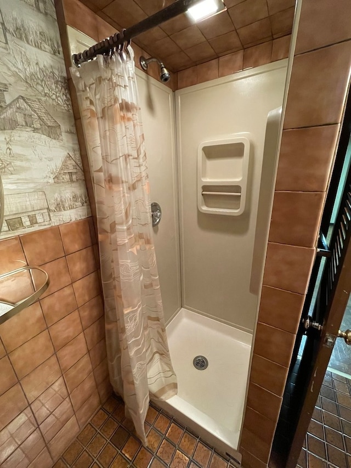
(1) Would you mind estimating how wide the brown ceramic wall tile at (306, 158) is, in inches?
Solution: about 8.3 inches
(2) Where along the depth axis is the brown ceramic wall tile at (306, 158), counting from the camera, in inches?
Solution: about 25.6 inches
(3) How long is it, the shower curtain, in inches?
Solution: about 68.2 inches
